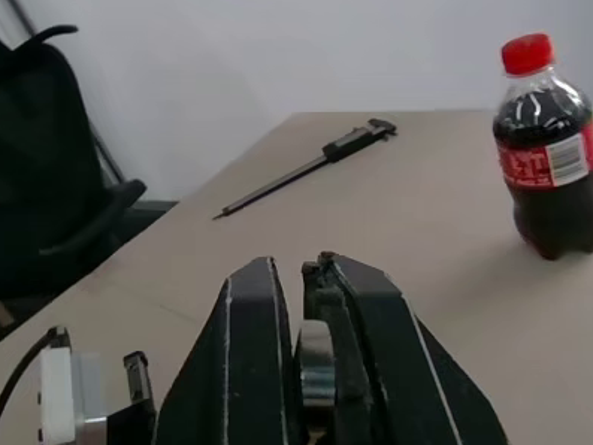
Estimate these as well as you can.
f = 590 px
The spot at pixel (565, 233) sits 424mm from the camera.
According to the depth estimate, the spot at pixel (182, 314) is 550mm from the camera.
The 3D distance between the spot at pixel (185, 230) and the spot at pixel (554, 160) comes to 430mm.
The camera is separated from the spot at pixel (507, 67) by 389mm.
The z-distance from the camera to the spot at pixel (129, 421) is 275mm.
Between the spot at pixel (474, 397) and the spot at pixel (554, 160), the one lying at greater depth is the spot at pixel (554, 160).
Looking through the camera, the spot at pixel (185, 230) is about 701mm away.
